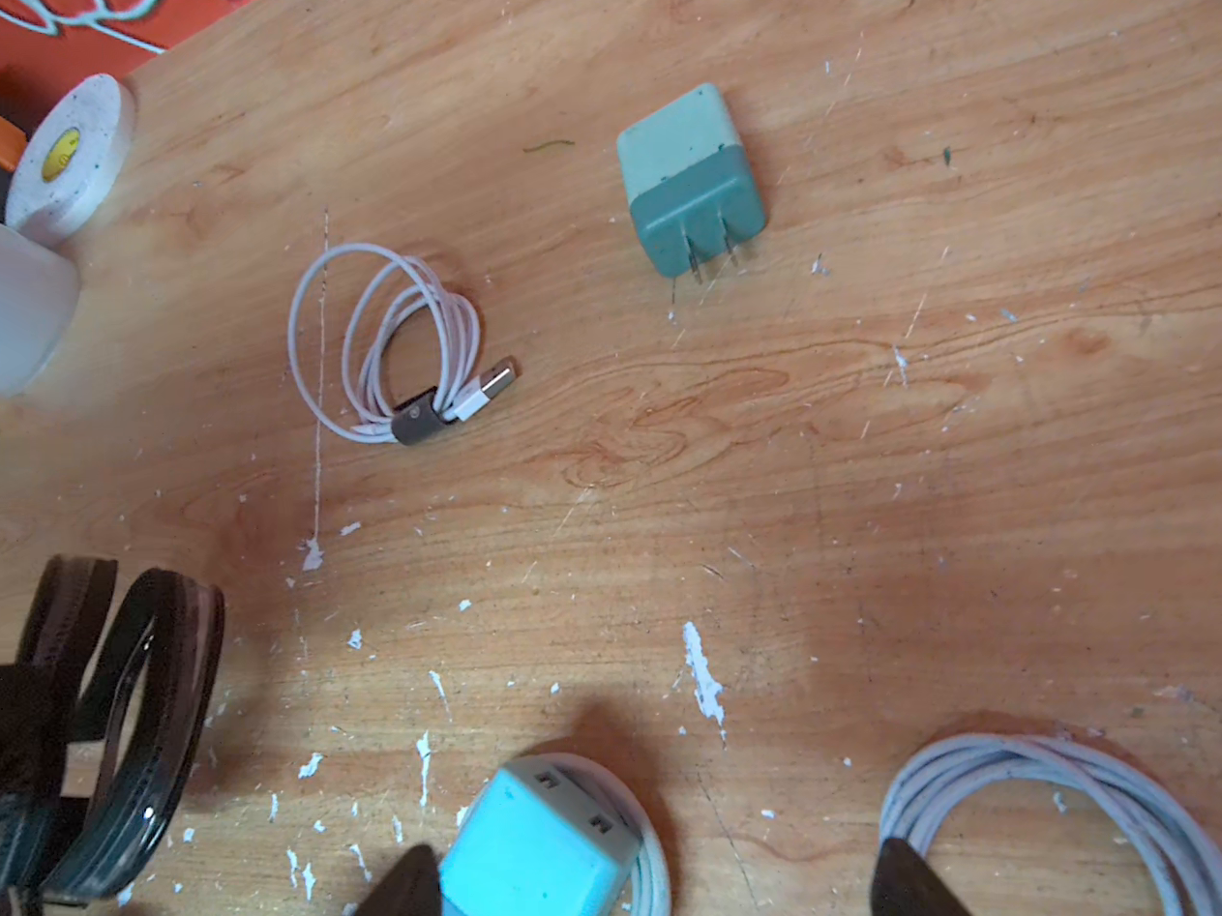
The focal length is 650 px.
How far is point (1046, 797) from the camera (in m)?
0.152
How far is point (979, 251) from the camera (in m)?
0.194
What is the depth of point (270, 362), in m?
0.315
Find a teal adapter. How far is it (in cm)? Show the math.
Position in the image: (696, 209)
Endpoints: (656, 112), (717, 254)
Span in the image = √((717 − 656)² + (254 − 112)²) = 155 px
True span ≈ 5.0 cm
Distance from the camera = focal length × true span ÷ span in the image = 650 × 5.0 ÷ 155 = 21.0 cm
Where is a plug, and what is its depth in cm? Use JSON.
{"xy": [535, 870], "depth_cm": 16.1}
